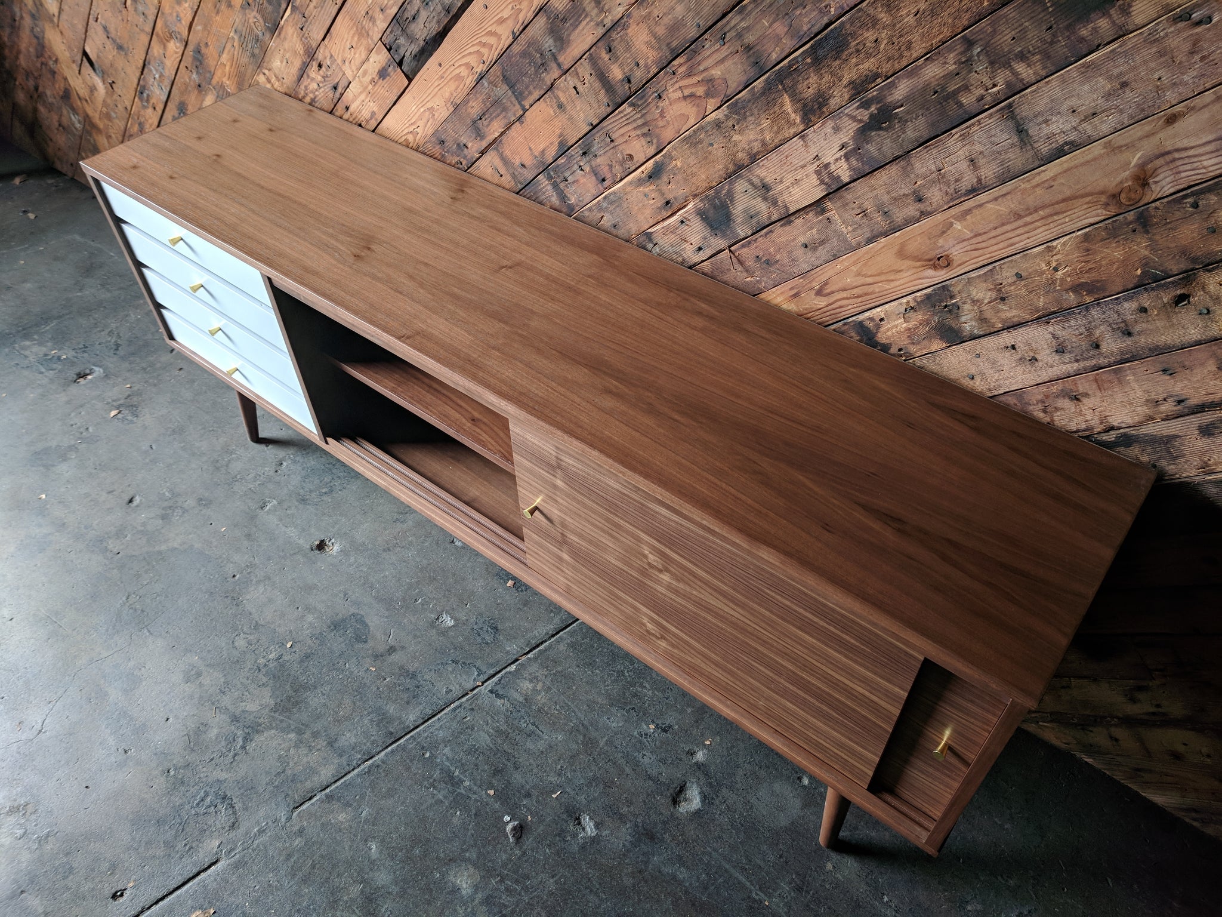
- For this image, determine the depth of the walnut credenza at <639, 440>. Answer in m. Number only.
= 1.46
- I'm wondering how far the surface at <77, 354> is from the surface at <892, 218>. Answer in m. Number only.
= 1.79
- Is the surface at <892, 218> more in the foreground than the open shelf compartment at <407, 421>? Reply YES or NO.
= YES
- Does the surface at <844, 295> or the surface at <77, 354> sit farther from the camera?
= surface at <77, 354>
- What's the 3D distance the open shelf compartment at <407, 421> to the walnut credenza at <639, 440>? Answer in m. Number only.
= 0.70
- If I'm looking through this camera, how far away is the surface at <706, 169>? Answer in m. Number only.
= 1.68
